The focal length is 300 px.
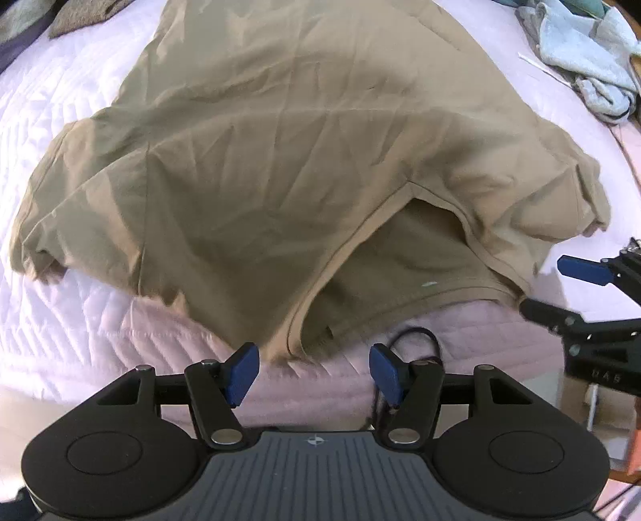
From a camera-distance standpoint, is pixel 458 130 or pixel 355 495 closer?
pixel 355 495

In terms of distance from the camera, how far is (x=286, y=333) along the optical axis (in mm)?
189

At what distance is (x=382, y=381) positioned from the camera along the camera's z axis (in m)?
0.114

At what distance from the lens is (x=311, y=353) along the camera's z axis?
0.197m

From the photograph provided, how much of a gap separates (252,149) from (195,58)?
145 mm

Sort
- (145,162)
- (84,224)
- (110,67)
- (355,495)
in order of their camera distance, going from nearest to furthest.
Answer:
(355,495)
(84,224)
(145,162)
(110,67)

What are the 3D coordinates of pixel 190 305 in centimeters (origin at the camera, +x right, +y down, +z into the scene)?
(-7.8, 1.6, 17.4)

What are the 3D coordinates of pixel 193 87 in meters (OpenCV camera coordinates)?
(-0.111, -0.171, 0.213)

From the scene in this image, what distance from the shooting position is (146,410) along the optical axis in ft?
0.212

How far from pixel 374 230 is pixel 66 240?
21.8 centimetres

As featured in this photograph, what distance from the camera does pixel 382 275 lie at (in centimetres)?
21.0

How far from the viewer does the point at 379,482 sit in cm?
4.7

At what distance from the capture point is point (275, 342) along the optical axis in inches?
7.43

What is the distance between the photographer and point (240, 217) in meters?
0.193

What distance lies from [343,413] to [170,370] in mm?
125

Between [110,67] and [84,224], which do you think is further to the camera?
[110,67]

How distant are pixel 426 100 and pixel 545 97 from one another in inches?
11.81

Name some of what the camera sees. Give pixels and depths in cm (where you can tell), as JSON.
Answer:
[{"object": "light blue garment", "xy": [589, 52]}, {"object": "tan T-shirt", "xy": [280, 160], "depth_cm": 20.7}, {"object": "pale pink quilted bed", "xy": [60, 320], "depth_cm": 17.2}, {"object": "grey-brown cloth", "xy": [92, 15]}]
